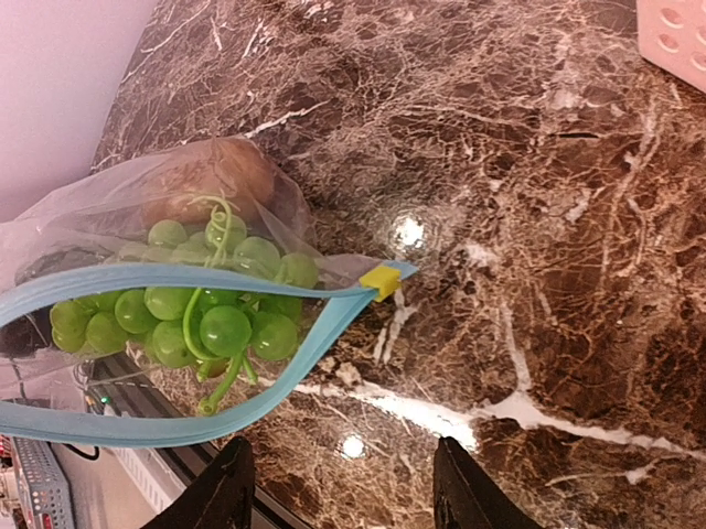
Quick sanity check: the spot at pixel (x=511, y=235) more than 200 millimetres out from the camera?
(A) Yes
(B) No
(B) No
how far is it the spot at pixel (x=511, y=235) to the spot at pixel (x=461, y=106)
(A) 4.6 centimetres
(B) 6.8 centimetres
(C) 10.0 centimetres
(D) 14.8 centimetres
(B) 6.8 centimetres
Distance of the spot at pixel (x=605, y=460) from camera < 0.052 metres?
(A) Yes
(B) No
(B) No
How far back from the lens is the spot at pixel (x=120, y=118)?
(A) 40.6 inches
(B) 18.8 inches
(B) 18.8 inches
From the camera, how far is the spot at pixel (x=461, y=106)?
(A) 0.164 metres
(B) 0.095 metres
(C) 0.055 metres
(A) 0.164 metres
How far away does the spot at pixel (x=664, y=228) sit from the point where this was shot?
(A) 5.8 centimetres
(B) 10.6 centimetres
(B) 10.6 centimetres
